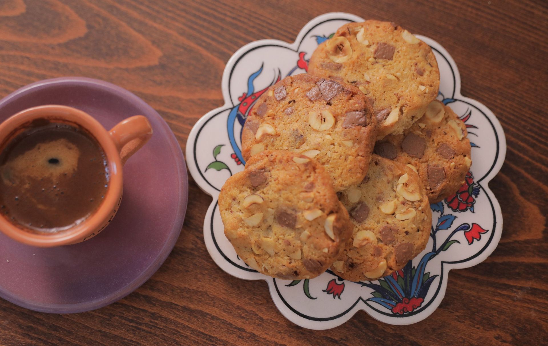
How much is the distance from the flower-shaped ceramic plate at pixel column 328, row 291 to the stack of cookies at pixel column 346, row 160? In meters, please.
0.083

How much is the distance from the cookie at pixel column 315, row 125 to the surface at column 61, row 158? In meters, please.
0.127

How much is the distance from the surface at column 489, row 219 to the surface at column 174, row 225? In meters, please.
0.182

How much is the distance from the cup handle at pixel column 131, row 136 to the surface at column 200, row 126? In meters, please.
0.062

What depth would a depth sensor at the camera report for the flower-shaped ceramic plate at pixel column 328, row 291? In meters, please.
0.302

